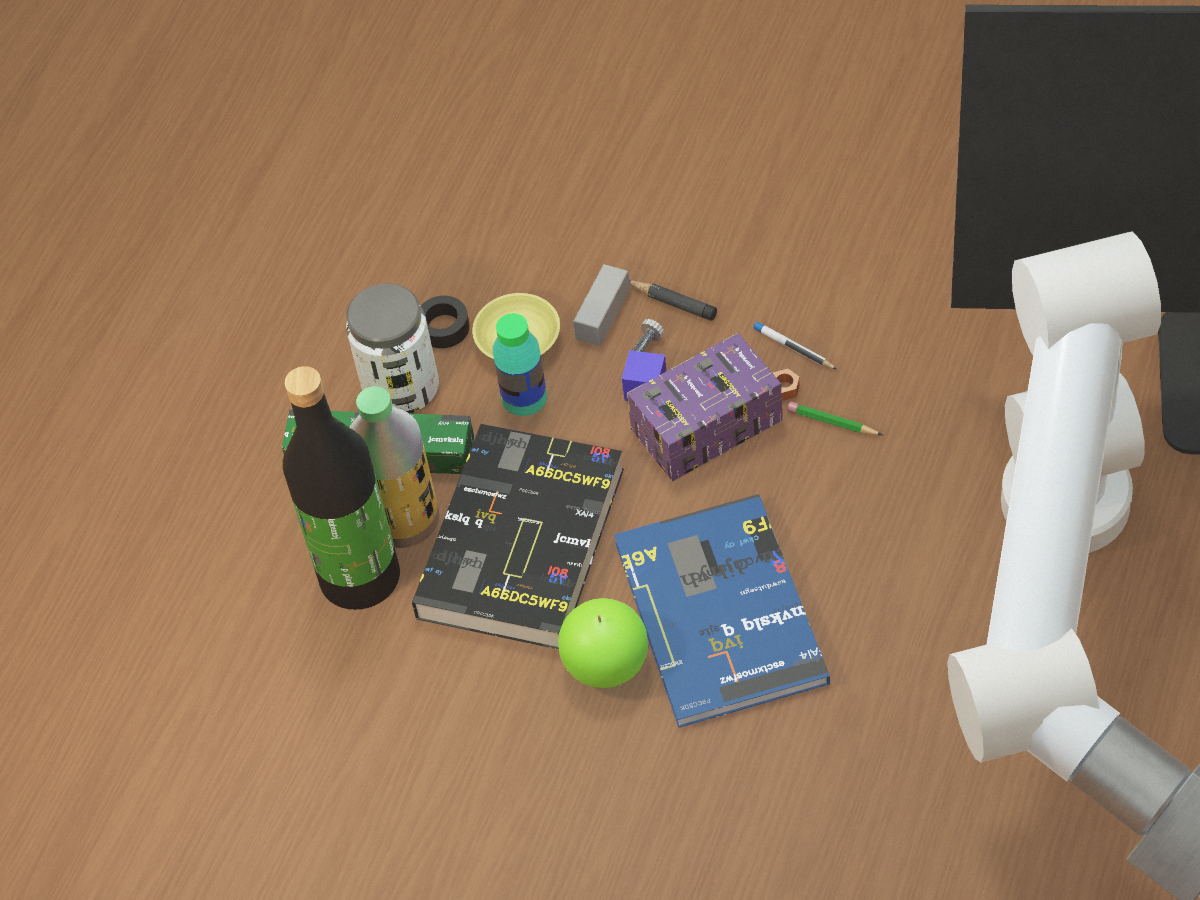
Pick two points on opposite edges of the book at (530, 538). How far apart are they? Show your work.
Real size ≈ 14.4 cm
Endpoints: (447, 510), (592, 560)
Size in the image = √((592 − 447)² + (560 − 510)²) = 153 px
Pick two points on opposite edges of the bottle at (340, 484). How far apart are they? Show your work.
Real size ≈ 7.4 cm
Endpoints: (292, 500), (374, 474)
Size in the image = √((374 − 292)² + (500 − 474)²) = 86 px
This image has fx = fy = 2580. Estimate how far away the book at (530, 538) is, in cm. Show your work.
Distance from the camera = focal length × real size ÷ size in the image = 2580 × 14.4 ÷ 153 = 242.8 cm
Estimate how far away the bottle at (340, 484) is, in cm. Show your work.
Distance from the camera = focal length × real size ÷ size in the image = 2580 × 7.4 ÷ 86 = 222.0 cm
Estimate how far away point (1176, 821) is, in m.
2.003
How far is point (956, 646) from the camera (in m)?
2.291
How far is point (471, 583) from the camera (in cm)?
233.6
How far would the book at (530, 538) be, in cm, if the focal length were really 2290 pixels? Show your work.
Distance from the camera = focal length × real size ÷ size in the image = 2290 × 14.4 ÷ 153 = 215.5 cm
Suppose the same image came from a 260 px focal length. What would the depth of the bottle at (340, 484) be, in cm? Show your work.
Distance from the camera = focal length × real size ÷ size in the image = 260 × 7.4 ÷ 86 = 22.4 cm
